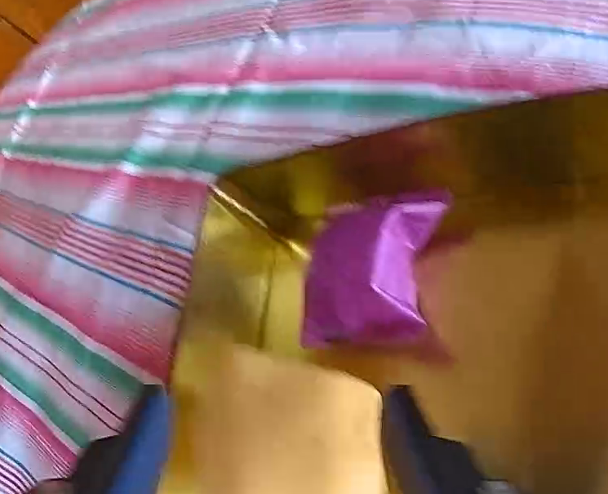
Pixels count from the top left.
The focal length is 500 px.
(1) Which sits further from the lens, the surface at 85,22 or the surface at 572,477?
Solution: surface at 85,22
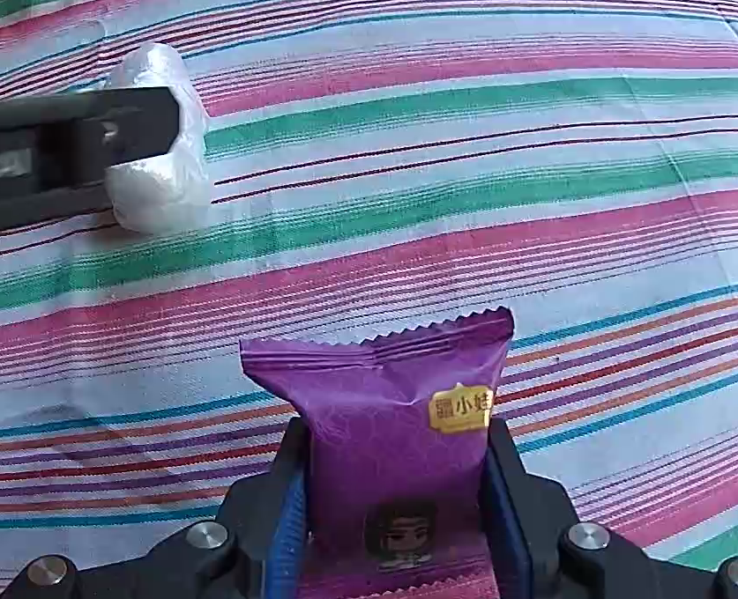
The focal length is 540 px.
(2) Which sits further from the lens, the surface at 686,467 or the surface at 609,233?
Solution: surface at 609,233
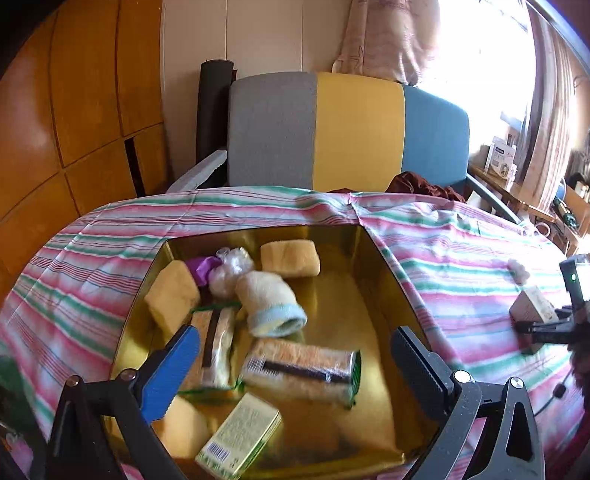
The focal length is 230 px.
(3) Which sits further from the lens, the surface at 288,403 or the surface at 471,316?
Solution: surface at 471,316
